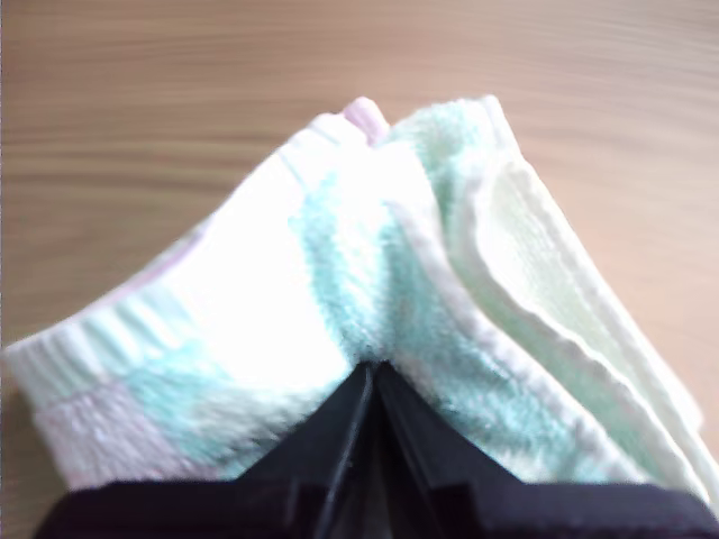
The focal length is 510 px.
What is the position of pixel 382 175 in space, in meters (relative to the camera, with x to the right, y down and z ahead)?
(0.004, -0.025, 0.129)

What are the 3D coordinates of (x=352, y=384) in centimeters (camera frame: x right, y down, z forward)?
(-0.3, 2.5, 11.4)

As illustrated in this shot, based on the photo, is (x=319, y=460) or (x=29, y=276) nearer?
(x=319, y=460)

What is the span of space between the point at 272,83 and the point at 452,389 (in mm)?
91

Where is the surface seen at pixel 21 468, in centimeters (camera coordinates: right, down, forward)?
(-8.4, 4.8, 12.3)

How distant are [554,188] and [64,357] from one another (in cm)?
12.7

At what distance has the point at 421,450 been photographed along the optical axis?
0.284 ft

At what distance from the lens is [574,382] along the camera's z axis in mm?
120

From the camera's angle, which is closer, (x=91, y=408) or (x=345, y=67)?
(x=91, y=408)

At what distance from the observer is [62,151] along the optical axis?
5.09 inches

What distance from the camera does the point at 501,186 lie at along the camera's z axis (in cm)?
13.6

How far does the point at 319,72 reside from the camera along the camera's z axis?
13.6 centimetres

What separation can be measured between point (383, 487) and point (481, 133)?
9.1 centimetres

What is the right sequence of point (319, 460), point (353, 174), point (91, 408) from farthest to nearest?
1. point (353, 174)
2. point (91, 408)
3. point (319, 460)

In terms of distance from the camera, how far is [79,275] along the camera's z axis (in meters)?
0.13

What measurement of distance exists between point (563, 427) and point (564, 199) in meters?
0.06

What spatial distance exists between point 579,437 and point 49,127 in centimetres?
14.8

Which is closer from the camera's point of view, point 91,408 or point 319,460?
point 319,460

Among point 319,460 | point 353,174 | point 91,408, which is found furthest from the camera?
point 353,174

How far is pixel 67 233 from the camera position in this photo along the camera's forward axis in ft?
0.42

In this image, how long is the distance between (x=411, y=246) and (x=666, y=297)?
0.257 ft

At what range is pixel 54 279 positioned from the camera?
0.419 feet

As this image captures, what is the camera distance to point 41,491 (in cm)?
12.3
